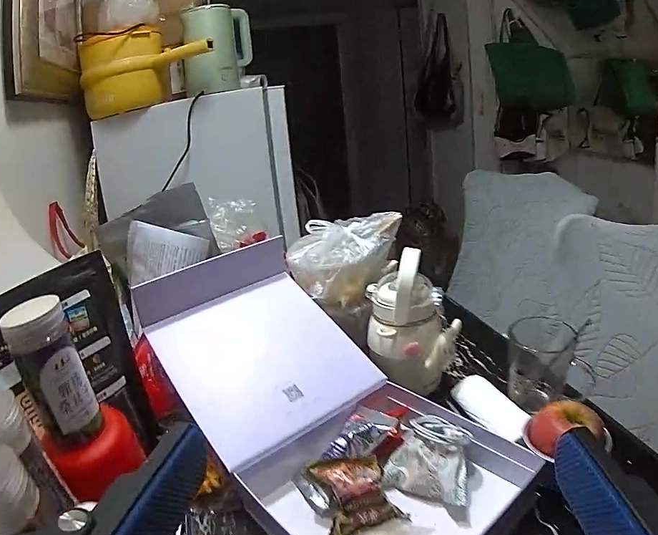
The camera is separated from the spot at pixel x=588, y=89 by 204 centimetres.
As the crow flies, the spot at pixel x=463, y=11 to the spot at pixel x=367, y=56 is 167 centimetres.
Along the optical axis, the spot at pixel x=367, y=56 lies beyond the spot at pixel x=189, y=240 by 276 centimetres.
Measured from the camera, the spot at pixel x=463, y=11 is 185 centimetres away.
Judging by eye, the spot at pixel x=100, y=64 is 87 centimetres from the camera.
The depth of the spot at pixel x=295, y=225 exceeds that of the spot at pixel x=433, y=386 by 65 centimetres.
